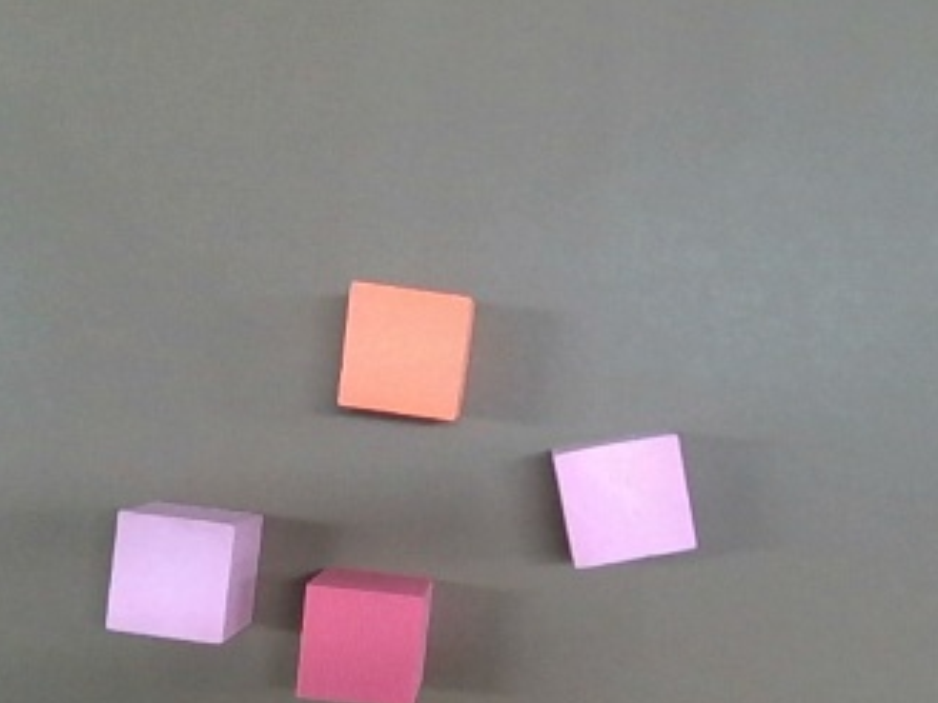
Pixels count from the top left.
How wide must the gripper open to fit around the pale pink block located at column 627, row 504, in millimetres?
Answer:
63 millimetres.
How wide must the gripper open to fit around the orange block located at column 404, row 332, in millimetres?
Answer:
62 millimetres.
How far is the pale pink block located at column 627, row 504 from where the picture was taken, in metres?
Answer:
0.552 metres.
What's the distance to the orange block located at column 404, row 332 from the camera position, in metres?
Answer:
0.544 metres.
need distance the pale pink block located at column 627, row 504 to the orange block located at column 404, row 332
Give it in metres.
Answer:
0.139 metres.
